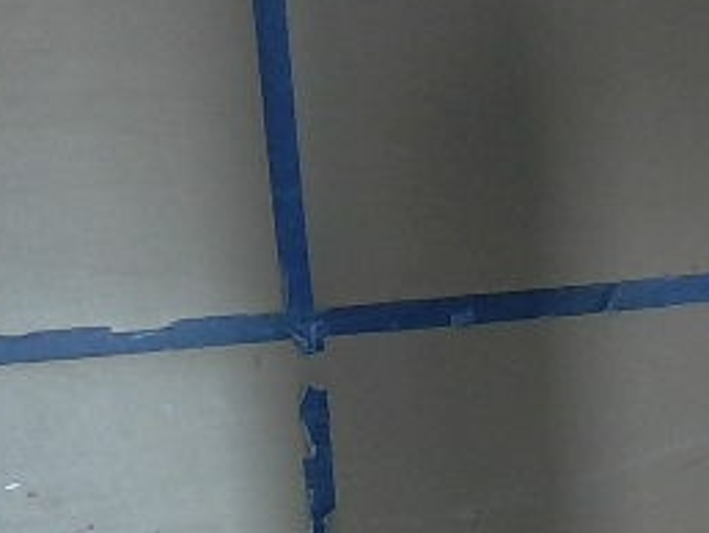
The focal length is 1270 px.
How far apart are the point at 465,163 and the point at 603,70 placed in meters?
0.053

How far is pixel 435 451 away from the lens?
1.419 feet

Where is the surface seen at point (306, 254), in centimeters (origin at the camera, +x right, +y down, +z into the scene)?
(-1.6, -0.4, 41.8)

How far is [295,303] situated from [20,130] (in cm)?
10.2

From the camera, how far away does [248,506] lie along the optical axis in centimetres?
43.1

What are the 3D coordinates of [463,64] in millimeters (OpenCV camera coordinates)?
(34, -63, 411)

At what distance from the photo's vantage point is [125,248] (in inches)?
16.26

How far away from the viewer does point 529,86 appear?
41.3 centimetres

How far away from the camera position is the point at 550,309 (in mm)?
427

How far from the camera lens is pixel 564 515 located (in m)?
0.440

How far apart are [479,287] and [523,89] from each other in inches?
2.57

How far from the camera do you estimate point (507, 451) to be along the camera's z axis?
0.434m

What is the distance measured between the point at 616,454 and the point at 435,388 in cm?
6.9

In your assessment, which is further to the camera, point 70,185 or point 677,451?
point 677,451

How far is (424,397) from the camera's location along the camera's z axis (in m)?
0.429

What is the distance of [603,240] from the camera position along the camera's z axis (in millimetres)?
424

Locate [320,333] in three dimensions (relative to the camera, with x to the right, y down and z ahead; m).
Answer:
(-0.011, 0.022, 0.423)

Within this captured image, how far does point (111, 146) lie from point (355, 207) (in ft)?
0.261

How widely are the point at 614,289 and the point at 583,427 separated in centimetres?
4.9
